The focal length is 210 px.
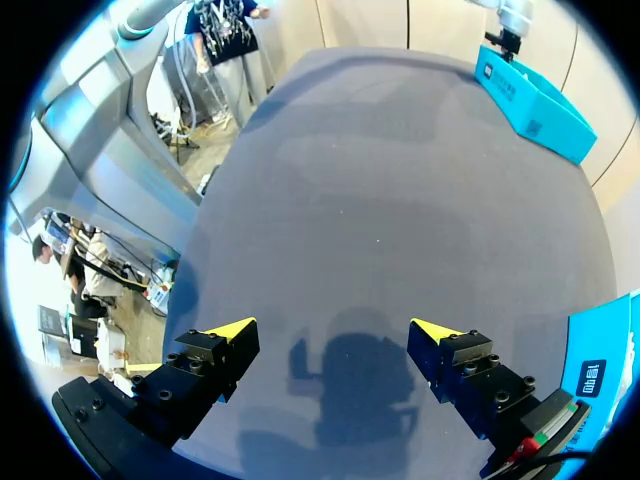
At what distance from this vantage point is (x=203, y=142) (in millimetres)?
1746

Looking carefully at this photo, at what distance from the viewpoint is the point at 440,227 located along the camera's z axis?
0.803 ft

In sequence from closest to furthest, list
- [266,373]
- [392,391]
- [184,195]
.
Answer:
[392,391], [266,373], [184,195]

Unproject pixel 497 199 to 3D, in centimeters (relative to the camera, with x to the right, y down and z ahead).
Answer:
(25.2, -7.2, 24.8)

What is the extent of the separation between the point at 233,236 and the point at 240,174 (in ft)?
0.41

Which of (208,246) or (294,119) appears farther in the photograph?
(294,119)

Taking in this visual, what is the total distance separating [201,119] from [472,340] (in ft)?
10.04

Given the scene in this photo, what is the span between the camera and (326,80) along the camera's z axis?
0.44m

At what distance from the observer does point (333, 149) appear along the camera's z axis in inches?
12.59

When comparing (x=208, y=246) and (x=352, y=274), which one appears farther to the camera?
(x=208, y=246)

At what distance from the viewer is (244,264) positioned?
26.2 centimetres

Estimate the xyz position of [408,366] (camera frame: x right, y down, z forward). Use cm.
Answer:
(8.0, 13.0, 19.0)

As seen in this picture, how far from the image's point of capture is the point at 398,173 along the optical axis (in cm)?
28.5

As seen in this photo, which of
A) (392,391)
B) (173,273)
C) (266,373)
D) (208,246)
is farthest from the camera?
(173,273)

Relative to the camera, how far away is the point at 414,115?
337 mm

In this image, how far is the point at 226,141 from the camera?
1.63 meters

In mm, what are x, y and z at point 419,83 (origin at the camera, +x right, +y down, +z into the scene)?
(224, -425, 396)

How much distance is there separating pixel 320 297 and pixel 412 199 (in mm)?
174

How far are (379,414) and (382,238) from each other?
20.9 centimetres

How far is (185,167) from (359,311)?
224.7cm

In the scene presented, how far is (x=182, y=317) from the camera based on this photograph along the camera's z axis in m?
0.24

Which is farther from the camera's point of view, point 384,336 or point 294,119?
point 294,119

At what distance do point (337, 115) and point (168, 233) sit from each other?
609mm
